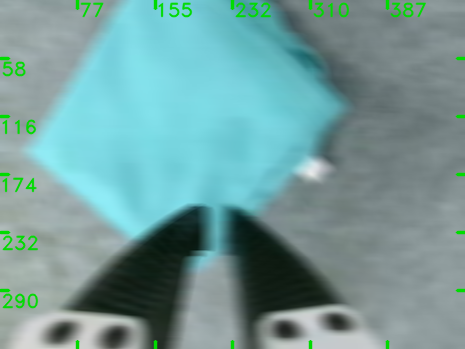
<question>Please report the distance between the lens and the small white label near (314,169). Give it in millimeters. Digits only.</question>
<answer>206</answer>
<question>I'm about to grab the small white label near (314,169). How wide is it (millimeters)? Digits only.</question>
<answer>14</answer>
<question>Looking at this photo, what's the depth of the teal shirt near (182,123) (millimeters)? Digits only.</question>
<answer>201</answer>
